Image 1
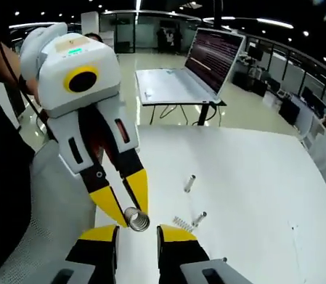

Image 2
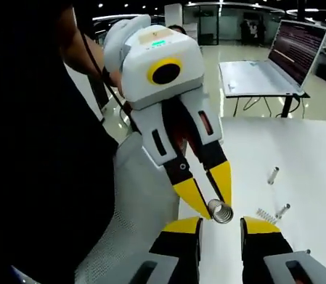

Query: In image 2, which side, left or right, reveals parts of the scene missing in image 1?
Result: left
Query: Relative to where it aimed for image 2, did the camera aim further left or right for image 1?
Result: right
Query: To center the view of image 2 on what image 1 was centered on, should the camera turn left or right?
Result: right
